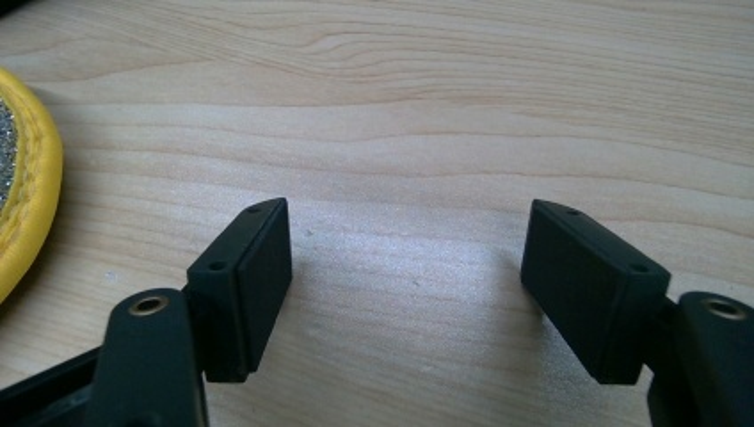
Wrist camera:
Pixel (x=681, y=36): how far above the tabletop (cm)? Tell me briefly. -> Relative to the tabletop, the height of pixel (x=681, y=36) is 0.0 cm.
